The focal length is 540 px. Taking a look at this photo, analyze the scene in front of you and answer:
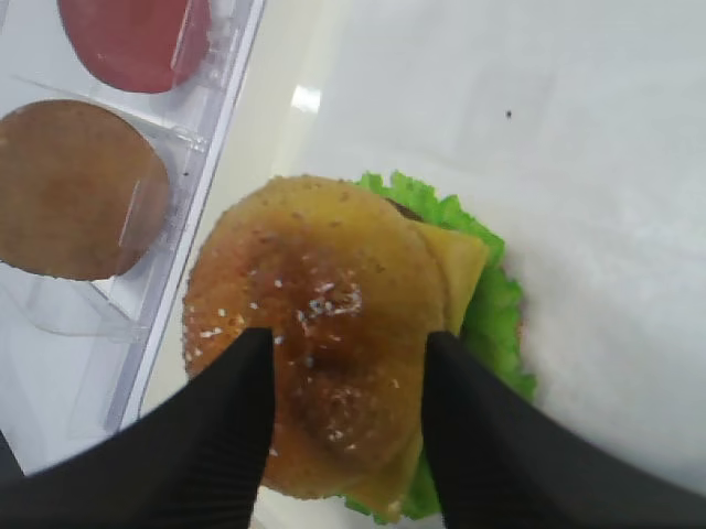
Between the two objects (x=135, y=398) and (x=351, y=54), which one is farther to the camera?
(x=135, y=398)

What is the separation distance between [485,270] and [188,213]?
19.6 centimetres

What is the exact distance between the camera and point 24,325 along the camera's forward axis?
432 mm

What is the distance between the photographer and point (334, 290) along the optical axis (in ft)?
0.42

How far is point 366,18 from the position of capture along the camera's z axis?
0.761ft

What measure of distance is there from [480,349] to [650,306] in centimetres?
4.8

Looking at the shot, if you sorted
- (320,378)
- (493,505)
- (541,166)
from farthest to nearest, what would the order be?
(541,166), (320,378), (493,505)

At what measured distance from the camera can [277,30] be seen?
24.3 centimetres

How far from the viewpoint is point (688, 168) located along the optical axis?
0.15m

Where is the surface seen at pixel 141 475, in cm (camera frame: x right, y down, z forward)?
(-2.5, 2.6, 6.3)

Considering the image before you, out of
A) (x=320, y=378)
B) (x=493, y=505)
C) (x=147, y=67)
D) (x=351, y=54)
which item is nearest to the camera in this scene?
(x=493, y=505)

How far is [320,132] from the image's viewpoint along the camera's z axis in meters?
0.24

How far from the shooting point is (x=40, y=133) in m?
0.26

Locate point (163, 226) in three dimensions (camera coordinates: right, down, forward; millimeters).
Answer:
(-108, -12, 303)

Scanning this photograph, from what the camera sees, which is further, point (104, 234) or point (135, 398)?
point (135, 398)

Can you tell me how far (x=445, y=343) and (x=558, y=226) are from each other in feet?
0.26

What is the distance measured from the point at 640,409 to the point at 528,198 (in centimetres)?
7.0

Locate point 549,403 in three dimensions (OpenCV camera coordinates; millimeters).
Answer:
(59, 47, 165)

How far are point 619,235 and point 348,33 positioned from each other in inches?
5.71

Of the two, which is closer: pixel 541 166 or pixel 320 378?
pixel 320 378

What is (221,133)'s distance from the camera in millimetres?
293

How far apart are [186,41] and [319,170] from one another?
0.11 m

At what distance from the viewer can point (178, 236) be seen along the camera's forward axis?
30.6 centimetres
